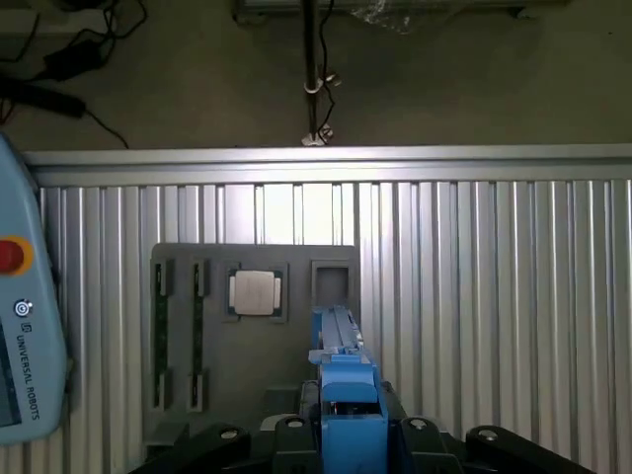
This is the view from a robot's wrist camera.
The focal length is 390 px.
| estimated depth of the disk seen at x=346, y=380 | 11 centimeters |
| point x=365, y=93 vs point x=91, y=206 nearer | point x=91, y=206 |
| sensor-to-point x=399, y=78 distance | 122 centimeters |
| point x=388, y=59 camera depth | 123 centimeters |
| distance camera to point x=418, y=48 | 123 centimeters |
| distance camera to point x=533, y=406 | 39 centimeters |
| point x=58, y=18 depth estimate | 122 centimeters |
